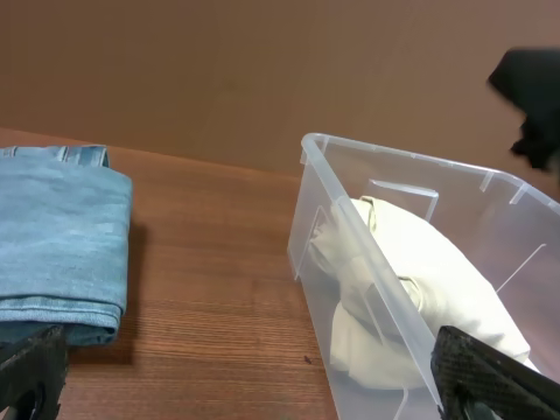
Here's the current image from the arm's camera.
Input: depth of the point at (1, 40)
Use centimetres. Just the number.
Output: 47.4
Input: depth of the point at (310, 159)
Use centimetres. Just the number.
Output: 35.8
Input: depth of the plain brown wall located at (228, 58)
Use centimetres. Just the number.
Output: 53.1
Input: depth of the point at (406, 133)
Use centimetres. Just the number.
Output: 63.5
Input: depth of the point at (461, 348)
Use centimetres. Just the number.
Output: 8.6
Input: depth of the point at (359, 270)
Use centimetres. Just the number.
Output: 25.0
